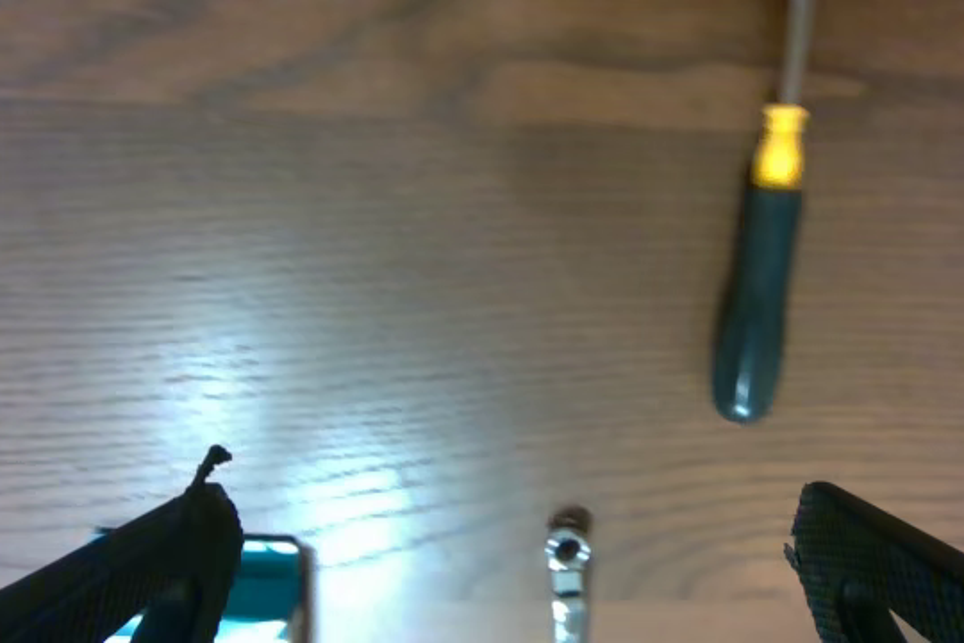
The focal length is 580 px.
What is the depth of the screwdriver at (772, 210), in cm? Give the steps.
Physical size ≈ 1.6 cm
Opposite edges: (743, 206), (799, 215)
Size in the image = sqrt((799 - 743)^2 + (215 - 206)^2) = 57 px
Distance from the camera = focal length * physical size / size in the image = 580 * 1.6 / 57 = 16.3 cm
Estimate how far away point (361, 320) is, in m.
0.190
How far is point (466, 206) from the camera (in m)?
0.180
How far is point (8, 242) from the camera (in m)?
0.177
